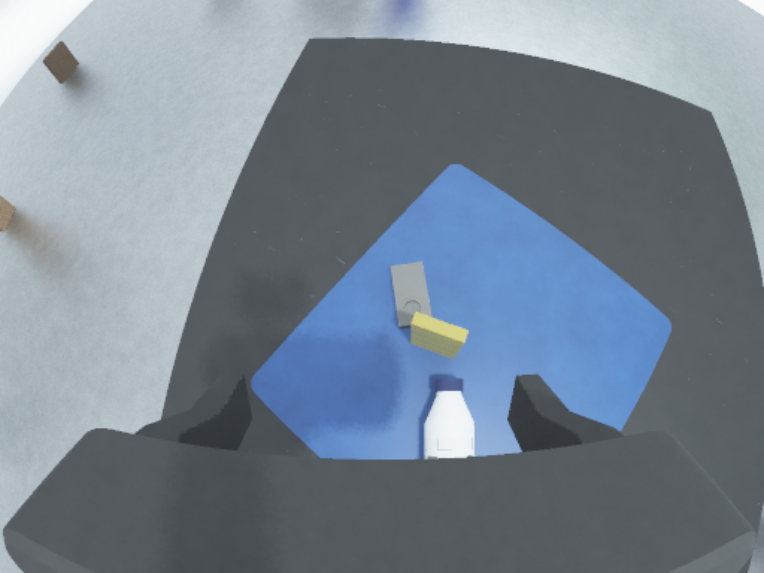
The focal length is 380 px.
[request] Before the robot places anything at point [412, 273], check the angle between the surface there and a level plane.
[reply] 0°.
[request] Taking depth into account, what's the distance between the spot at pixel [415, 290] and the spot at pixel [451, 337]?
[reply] 11.5 centimetres.
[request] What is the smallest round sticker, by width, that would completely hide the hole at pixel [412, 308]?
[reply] 2.0 centimetres.
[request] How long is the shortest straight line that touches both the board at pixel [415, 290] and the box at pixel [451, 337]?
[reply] 0.8 centimetres.
